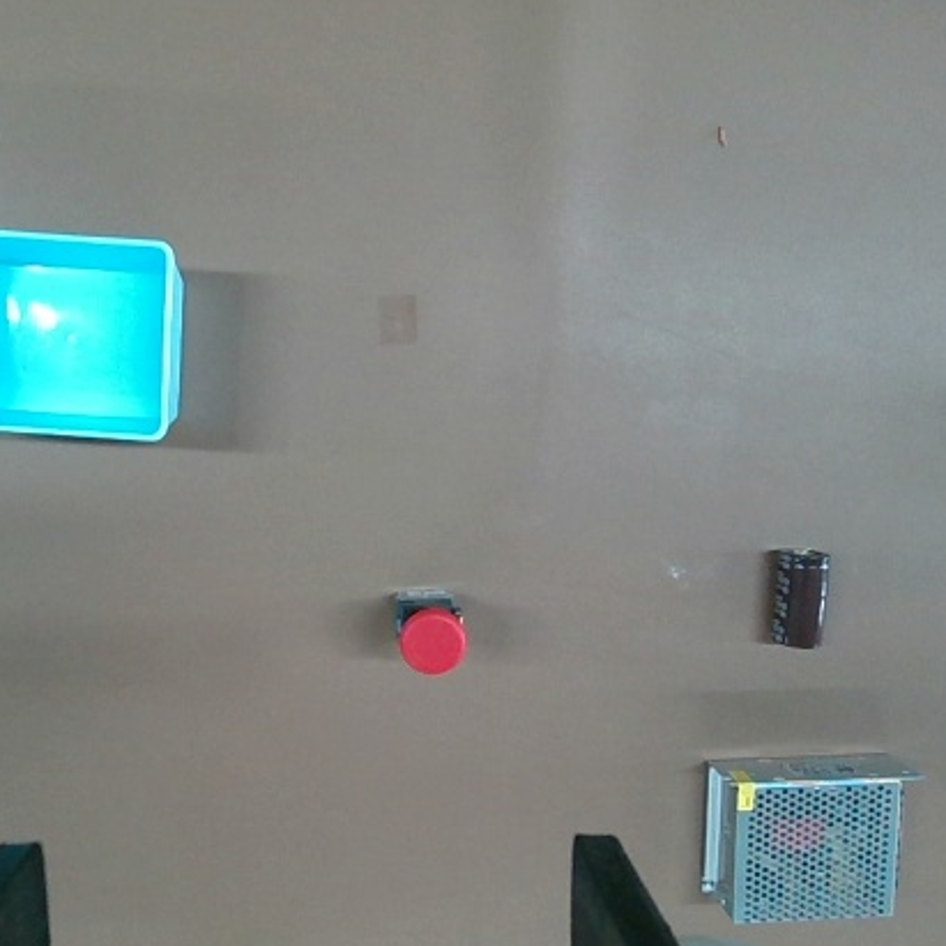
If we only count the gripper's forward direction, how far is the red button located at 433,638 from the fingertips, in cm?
34.4 cm
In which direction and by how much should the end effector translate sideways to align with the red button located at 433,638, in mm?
Right: 46 mm
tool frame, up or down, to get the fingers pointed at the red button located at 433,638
Down
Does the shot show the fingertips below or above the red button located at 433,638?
Below
